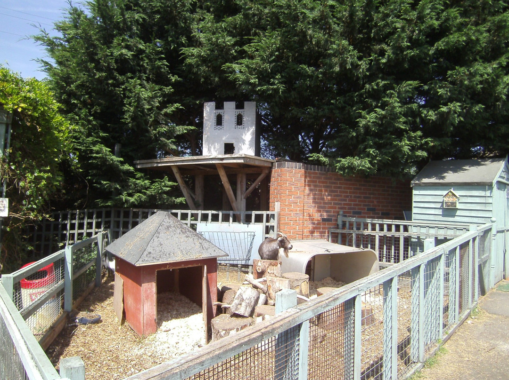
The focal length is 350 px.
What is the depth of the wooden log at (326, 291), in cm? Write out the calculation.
Opposite edges: (317, 295), (336, 288)
Real span ~ 33.3 cm
Span in the image = sqrt((336 - 317)**2 + (295 - 288)**2) = 20 px
Distance from the camera = focal length * real span / span in the image = 350 * 33.3 / 20 = 582.7 cm
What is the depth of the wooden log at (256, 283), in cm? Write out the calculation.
Opposite edges: (244, 280), (266, 285)
Real span ~ 33.1 cm
Span in the image = sqrt((266 - 244)**2 + (285 - 280)**2) = 23 px
Distance from the camera = focal length * real span / span in the image = 350 * 33.1 / 23 = 503.7 cm
